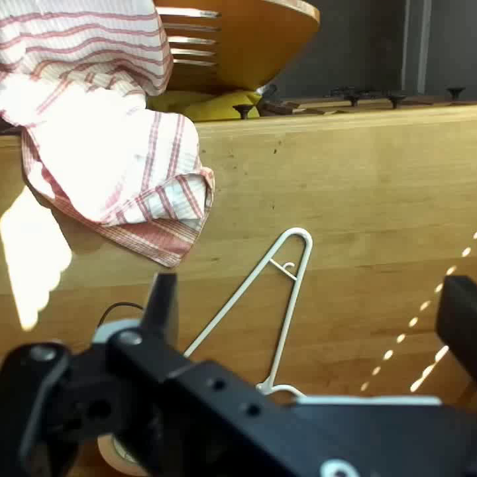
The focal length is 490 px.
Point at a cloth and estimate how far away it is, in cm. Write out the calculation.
Position in the image: (65, 60)
Edge pixels: (22, 148), (164, 33)
Apparent span = sqrt((164 - 22)^2 + (148 - 33)^2) = 183 px
Real span: about 20.3 cm
Depth = focal length * real span / apparent span = 490 * 20.3 / 183 = 54.4 cm
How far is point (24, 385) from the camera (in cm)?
9.7
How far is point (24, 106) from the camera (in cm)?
54.5
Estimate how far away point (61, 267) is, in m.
0.593
